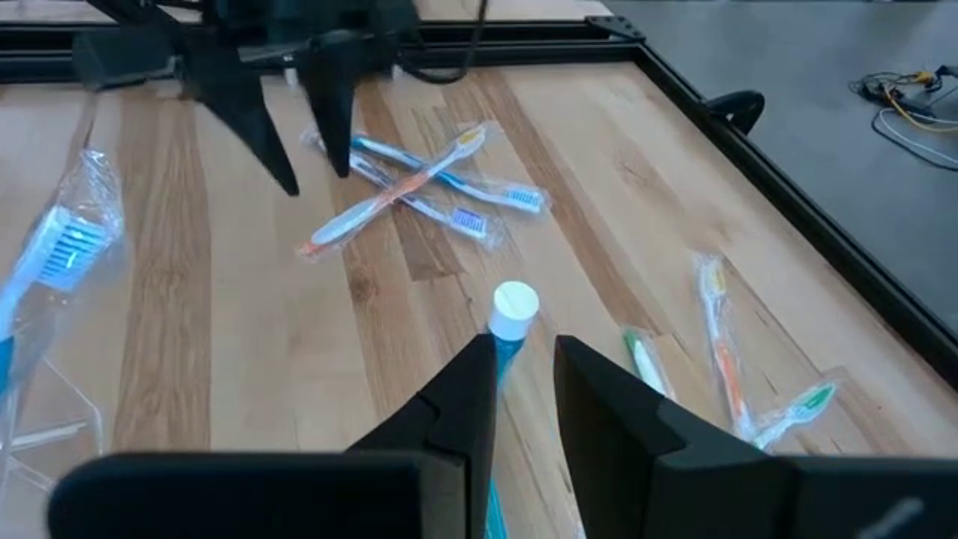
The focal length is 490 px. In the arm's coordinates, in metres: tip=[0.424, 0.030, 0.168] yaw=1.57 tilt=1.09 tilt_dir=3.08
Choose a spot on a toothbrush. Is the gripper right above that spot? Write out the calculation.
Toothbrush: pixel (357, 216)
Spot straight below the gripper: below the picture
Error right in the picture ≈ -0.086 m
Error up in the picture ≈ 0.220 m
Picture right, in the arm's axes = (cos(yaw), sin(yaw)) = (cos(1.57), sin(1.57)) = (0.001, 1.000)
Picture up, in the arm's axes = (-sin(yaw), cos(yaw)) = (-1.000, 0.001)
Move = error right × picture right + error up × picture up = -0.086 × (0.001, 1.000) + 0.220 × (-1.000, 0.001) = (-0.220, -0.086) m
Target = tip + move = (0.424, 0.030) + (-0.220, -0.086) = (0.204, -0.056) m
Length of the move = √((-0.220)² + (-0.086)²) = 0.236 m
Lined up (within 0.02 m)? 0.236 ≥ 0.02, so no
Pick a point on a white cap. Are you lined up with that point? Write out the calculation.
White cap: pixel (514, 297)
Spot straight below the gripper: below the picture
Error right in the picture ≈ 0.016 m
Error up in the picture ≈ 0.088 m
Picture right, in the arm's axes = (cos(yaw), sin(yaw)) = (cos(1.57), sin(1.57)) = (0.001, 1.000)
Picture up, in the arm's axes = (-sin(yaw), cos(yaw)) = (-1.000, 0.001)
Move = error right × picture right + error up × picture up = 0.016 × (0.001, 1.000) + 0.088 × (-1.000, 0.001) = (-0.088, 0.016) m
Target = tip + move = (0.424, 0.030) + (-0.088, 0.016) = (0.336, 0.046) m
Length of the move = √((-0.088)² + 0.016²) = 0.089 m
Lined up (within 0.02 m)? 0.089 ≥ 0.02, so no
